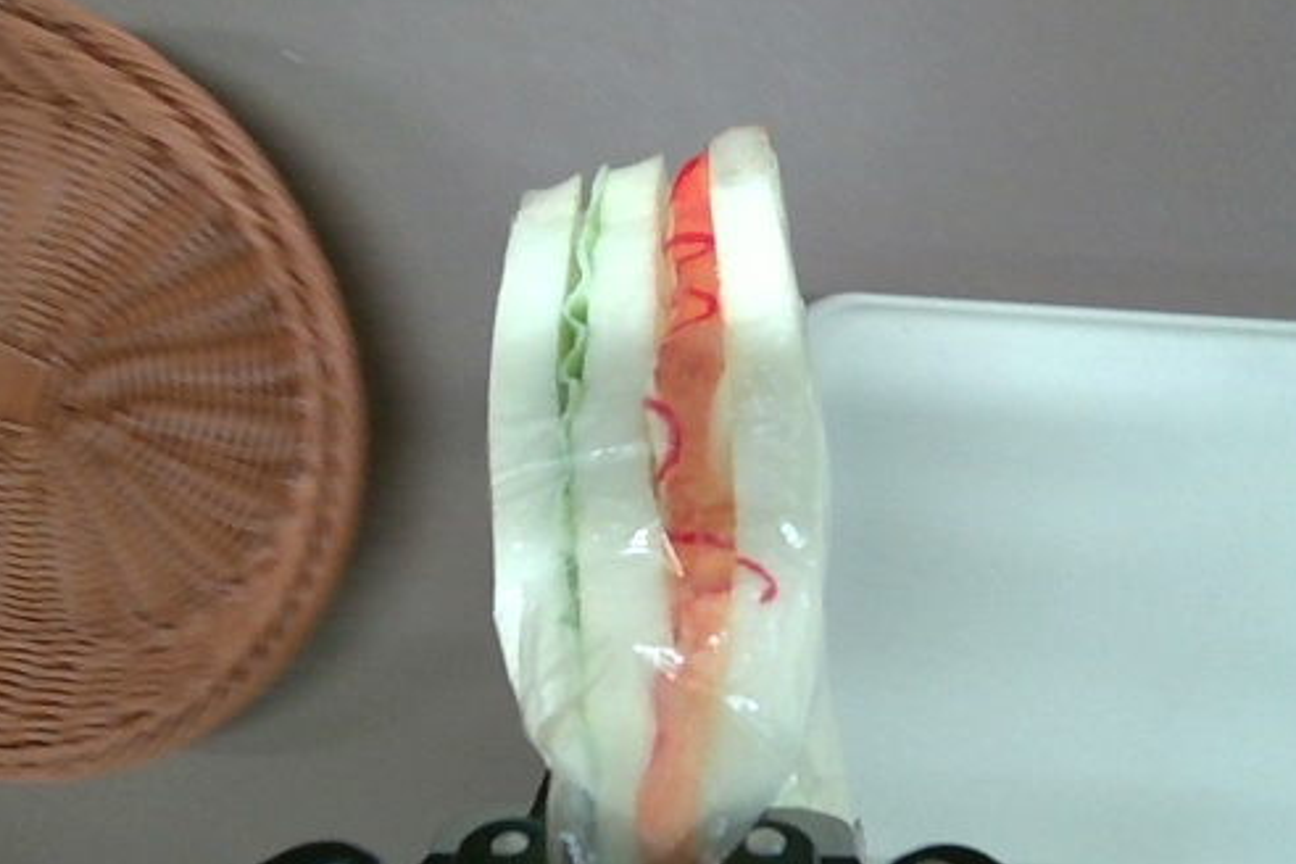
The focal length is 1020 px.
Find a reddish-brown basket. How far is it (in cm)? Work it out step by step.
Pixel: (133, 396)
Opposite edges: (129, 38), (129, 762)
Apparent size = 762 - 38 = 724 px
Physical size ≈ 26.1 cm
Distance = focal length × physical size / apparent size = 1020 × 26.1 / 724 = 36.8 cm
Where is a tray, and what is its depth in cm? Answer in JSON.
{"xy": [1202, 599], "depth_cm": 42.3}
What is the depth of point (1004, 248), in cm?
39.6
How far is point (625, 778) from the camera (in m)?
0.126
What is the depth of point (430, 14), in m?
0.380
